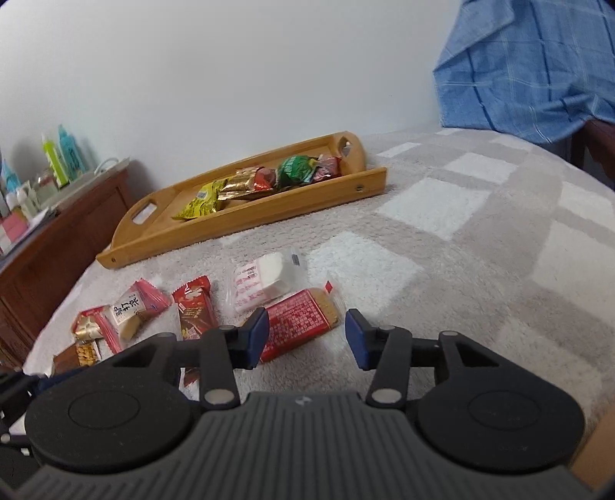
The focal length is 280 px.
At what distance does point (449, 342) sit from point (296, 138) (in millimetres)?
643

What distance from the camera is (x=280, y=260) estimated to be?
0.681ft

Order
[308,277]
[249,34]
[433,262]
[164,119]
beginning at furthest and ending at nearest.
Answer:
[164,119] > [249,34] > [308,277] > [433,262]

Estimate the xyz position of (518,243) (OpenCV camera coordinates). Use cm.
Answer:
(16.4, -0.1, 17.6)

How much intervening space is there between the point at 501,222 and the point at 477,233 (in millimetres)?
30

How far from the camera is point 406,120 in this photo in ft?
2.008

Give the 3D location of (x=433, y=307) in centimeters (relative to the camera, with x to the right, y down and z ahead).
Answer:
(7.9, 3.8, 16.0)

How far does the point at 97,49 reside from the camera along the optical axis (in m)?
0.489

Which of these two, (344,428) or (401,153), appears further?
(401,153)

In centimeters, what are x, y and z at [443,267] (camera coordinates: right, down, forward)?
(9.6, 1.6, 18.1)

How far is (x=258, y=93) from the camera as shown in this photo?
594 millimetres

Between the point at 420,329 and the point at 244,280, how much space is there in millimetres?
124

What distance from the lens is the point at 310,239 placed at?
25.3cm

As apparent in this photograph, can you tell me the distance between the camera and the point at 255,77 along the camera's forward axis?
57.3 cm

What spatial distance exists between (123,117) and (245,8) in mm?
428

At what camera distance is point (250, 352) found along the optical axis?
0.095 metres

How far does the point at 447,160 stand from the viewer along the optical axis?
0.330 m

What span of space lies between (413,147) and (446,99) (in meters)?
0.273

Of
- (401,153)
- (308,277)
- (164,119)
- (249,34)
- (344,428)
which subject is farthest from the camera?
(164,119)

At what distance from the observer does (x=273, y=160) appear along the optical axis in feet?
1.637

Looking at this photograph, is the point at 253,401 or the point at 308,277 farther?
the point at 308,277

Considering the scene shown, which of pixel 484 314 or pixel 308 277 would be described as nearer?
pixel 484 314

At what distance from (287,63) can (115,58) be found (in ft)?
1.551
